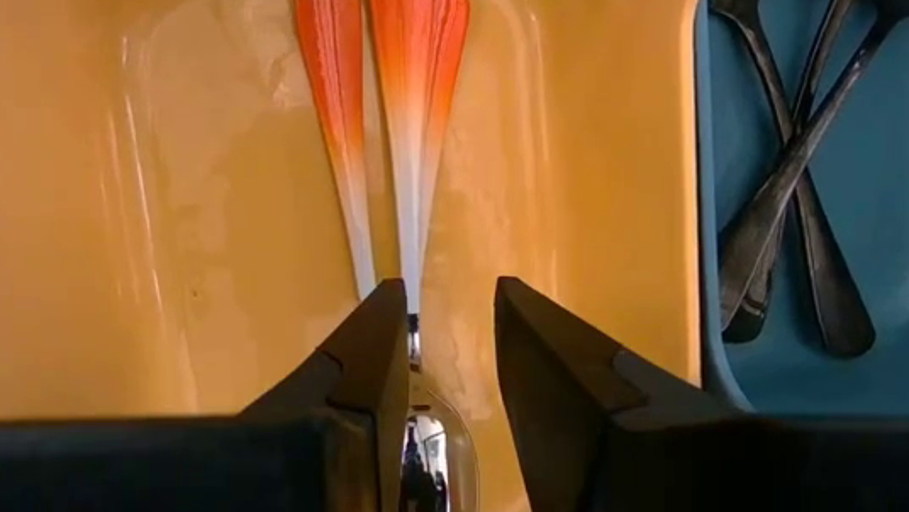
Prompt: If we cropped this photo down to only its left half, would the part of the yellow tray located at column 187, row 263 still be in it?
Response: yes

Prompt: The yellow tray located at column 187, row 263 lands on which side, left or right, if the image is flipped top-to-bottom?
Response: left

